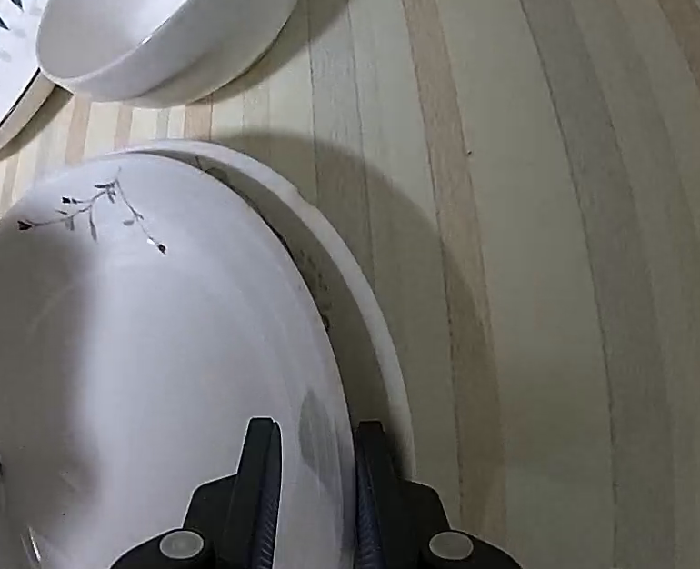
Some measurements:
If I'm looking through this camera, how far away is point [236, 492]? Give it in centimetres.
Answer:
About 9.0 centimetres from the camera.
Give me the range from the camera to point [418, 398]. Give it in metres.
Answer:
0.153 metres from the camera.
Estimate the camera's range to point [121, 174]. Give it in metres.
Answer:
Roughly 0.160 metres.
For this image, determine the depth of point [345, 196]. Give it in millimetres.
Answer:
Looks like 178 millimetres.
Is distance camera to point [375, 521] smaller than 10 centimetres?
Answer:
yes
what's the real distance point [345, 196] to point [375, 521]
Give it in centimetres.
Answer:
~11.5 centimetres
